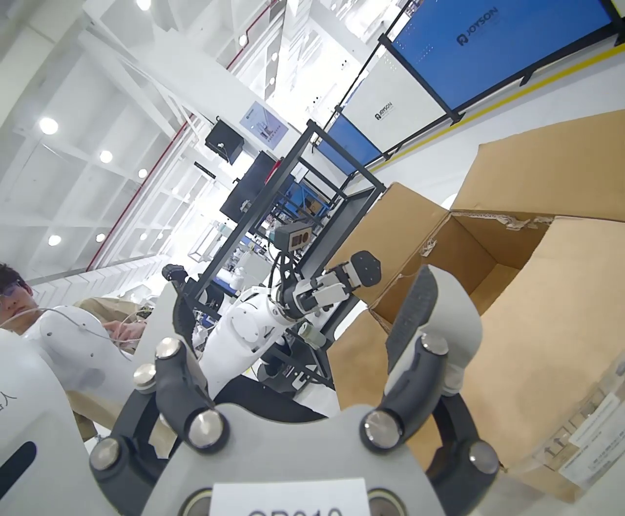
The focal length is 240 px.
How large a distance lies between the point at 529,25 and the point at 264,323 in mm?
2686

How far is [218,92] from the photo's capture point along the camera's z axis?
3537 millimetres

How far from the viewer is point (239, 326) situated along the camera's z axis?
17.22 inches

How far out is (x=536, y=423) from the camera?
160 millimetres

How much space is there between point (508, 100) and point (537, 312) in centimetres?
267.0

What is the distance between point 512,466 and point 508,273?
34.6 cm

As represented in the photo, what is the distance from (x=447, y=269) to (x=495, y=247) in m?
0.09

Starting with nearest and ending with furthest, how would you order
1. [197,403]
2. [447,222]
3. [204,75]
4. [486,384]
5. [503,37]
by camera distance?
[197,403] < [486,384] < [447,222] < [503,37] < [204,75]

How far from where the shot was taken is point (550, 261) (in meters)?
0.22

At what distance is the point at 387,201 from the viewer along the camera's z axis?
45.0 centimetres

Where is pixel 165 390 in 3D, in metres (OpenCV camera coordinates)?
(-0.040, 0.039, 0.067)

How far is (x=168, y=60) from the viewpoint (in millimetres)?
3390

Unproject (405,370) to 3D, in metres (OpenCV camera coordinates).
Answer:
(0.030, 0.035, 0.070)

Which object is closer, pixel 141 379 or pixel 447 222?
pixel 141 379

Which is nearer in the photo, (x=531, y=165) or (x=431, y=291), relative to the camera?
(x=431, y=291)

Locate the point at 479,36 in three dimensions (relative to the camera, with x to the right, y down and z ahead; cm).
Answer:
(144.6, -179.8, 172.0)

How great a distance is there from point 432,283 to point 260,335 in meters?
0.39

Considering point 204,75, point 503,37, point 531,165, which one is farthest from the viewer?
point 204,75

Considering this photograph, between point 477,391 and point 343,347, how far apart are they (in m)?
0.23

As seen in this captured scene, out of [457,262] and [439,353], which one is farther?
[457,262]

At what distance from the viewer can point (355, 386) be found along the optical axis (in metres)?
0.33

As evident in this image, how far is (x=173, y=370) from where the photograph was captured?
72 mm

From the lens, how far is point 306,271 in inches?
38.17
